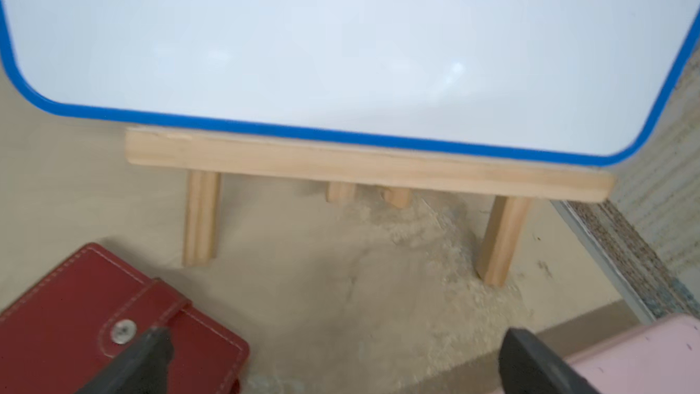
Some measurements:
Measure the sideways offset of the pink case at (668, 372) from the jaws. (in mm) Answer in a sentence. Answer: Laterally, the pink case lies away from the gripper tips by 167mm to the right.
State the up/down offset of the pink case from the gripper's pointing line in the gripper's own frame. (in mm) Answer in a sentence. Answer: The vertical component of the pink case's offset from the gripper axis, in the wrist image, is 86mm down.
State the distance between the gripper fingertips and the red wallet. (in mm) Answer in a sentence. Answer: The distance separating the red wallet from the fingertips is 144mm.
